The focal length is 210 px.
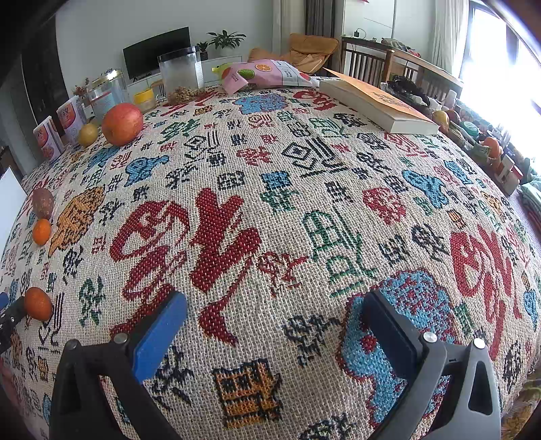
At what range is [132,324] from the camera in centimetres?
10.0

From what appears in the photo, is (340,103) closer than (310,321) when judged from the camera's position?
No

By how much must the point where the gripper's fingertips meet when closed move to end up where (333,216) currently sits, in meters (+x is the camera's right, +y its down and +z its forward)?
(0.043, -0.048, 0.019)

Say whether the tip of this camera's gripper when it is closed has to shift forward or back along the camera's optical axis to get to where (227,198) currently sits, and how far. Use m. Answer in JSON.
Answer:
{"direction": "forward", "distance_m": 0.032}

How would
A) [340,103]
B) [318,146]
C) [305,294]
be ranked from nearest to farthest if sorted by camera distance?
1. [305,294]
2. [318,146]
3. [340,103]

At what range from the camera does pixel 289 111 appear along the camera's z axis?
26.5 centimetres

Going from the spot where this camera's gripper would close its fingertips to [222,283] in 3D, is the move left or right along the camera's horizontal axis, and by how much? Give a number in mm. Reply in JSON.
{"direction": "left", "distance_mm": 31}

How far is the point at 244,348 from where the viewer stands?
0.097 m

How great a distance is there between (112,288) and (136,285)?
2.3 centimetres

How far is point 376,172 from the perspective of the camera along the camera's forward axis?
18.1 centimetres

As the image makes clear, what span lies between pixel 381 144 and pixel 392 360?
9.47 inches

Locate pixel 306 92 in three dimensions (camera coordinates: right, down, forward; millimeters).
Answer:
(65, -276, 338)

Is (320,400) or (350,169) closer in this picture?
(320,400)

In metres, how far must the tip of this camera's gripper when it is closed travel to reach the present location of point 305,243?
0.036

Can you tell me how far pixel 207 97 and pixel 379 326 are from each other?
1.445 feet

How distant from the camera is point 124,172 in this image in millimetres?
195

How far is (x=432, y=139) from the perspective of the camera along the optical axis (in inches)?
9.88

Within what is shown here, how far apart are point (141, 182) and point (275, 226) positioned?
0.151 m

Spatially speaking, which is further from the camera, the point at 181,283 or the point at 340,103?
the point at 340,103

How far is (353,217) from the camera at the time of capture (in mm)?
148

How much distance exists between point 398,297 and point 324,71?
252.8 centimetres

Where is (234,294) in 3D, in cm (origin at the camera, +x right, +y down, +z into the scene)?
(-2.3, 3.5, 11.6)

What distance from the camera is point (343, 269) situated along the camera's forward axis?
12.3 centimetres

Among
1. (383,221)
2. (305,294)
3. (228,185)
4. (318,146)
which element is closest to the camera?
(305,294)

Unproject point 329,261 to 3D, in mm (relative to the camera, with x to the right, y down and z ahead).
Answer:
(35, 18, 127)

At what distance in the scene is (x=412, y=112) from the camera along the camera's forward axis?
24.3 centimetres

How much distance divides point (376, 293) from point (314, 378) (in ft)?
0.180
